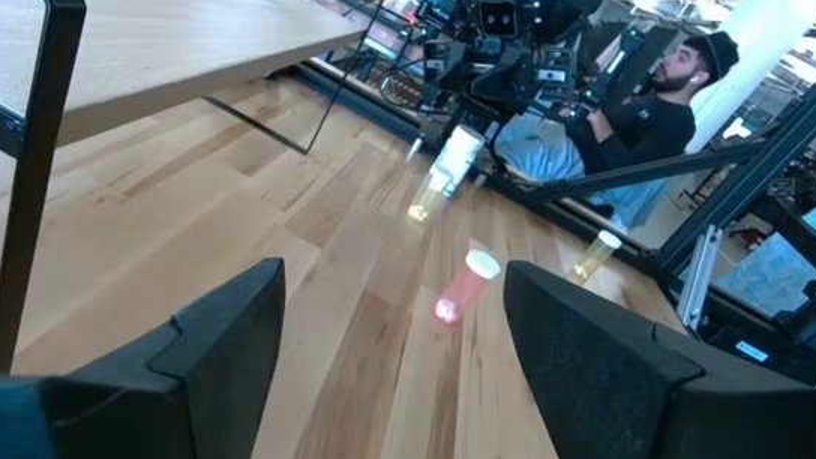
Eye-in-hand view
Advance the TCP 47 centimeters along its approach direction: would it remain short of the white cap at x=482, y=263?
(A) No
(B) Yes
(A) No
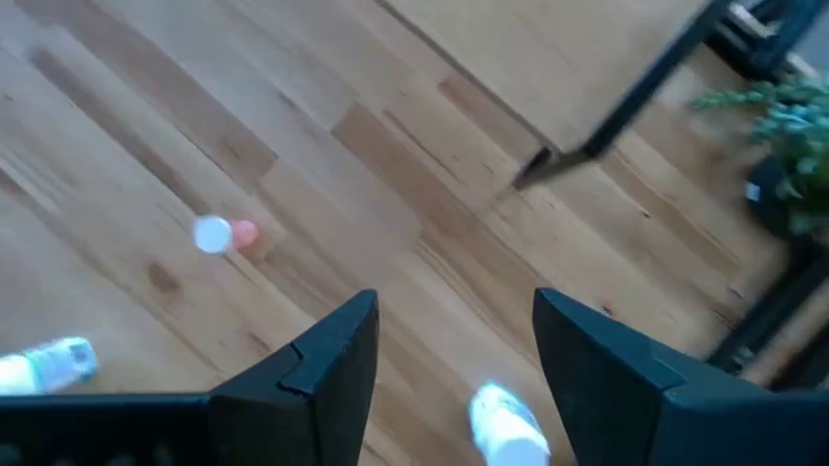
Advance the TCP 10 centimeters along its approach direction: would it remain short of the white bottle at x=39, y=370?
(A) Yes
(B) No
(A) Yes
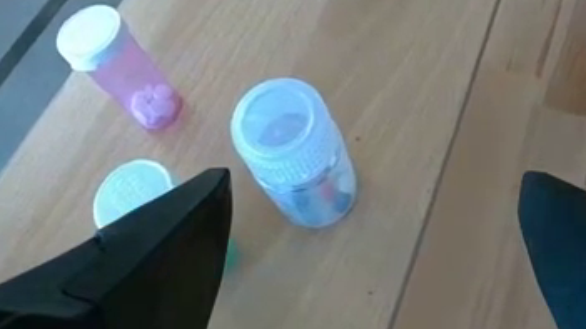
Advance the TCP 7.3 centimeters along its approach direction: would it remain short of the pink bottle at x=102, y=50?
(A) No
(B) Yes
(B) Yes
